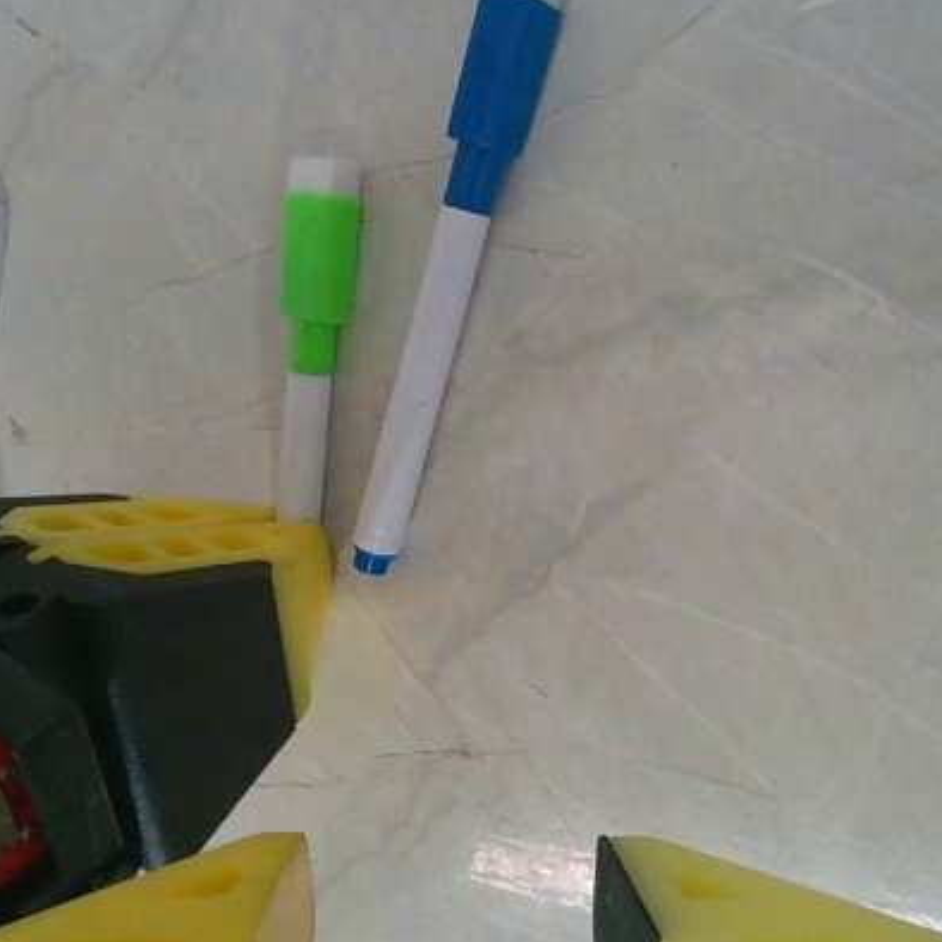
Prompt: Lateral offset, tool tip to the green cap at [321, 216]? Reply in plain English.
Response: Maybe 1 inch to the left.

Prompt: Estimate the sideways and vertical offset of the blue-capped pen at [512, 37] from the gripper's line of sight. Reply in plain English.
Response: Move the gripper 0 inches to the right and 3 inches up.

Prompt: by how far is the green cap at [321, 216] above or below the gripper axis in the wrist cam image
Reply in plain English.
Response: A correction of 2 inches up.

